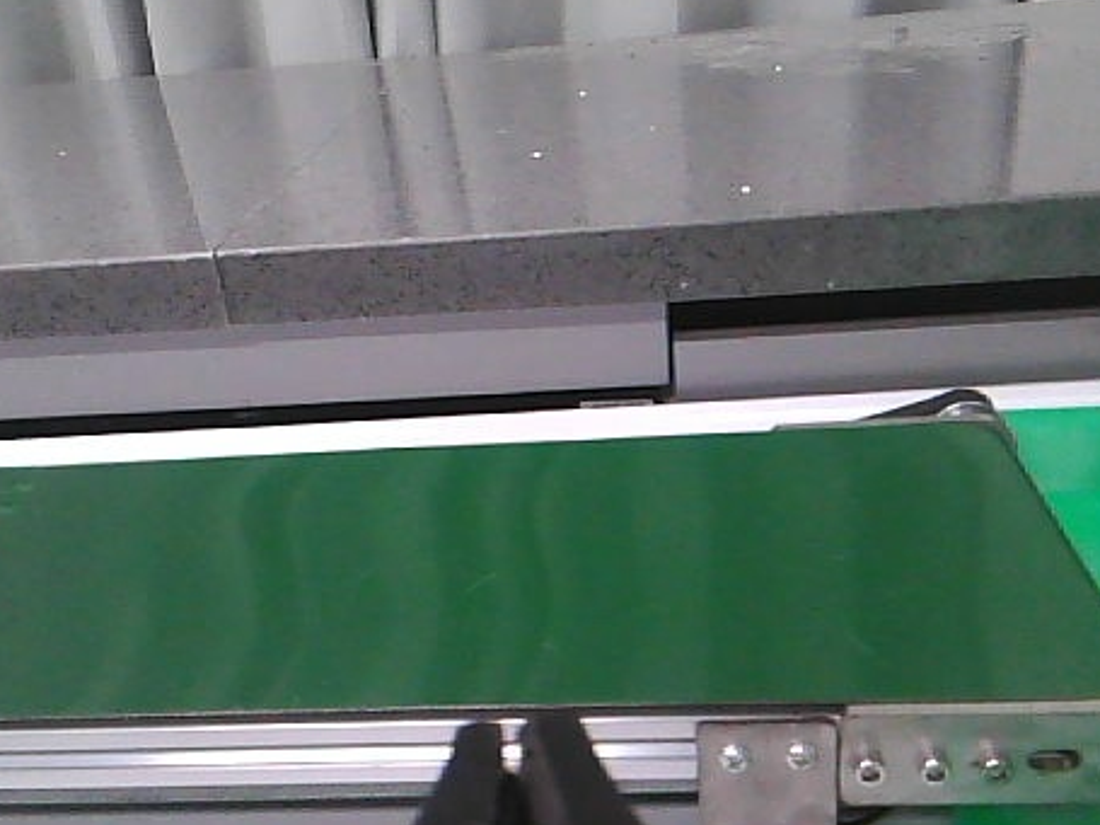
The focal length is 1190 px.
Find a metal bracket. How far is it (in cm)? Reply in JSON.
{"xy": [765, 770], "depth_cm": 29.3}
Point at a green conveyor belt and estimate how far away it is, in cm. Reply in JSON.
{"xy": [849, 560], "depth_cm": 34.3}
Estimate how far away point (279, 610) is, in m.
0.347
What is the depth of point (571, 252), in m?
0.569
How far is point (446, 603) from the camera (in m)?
0.343
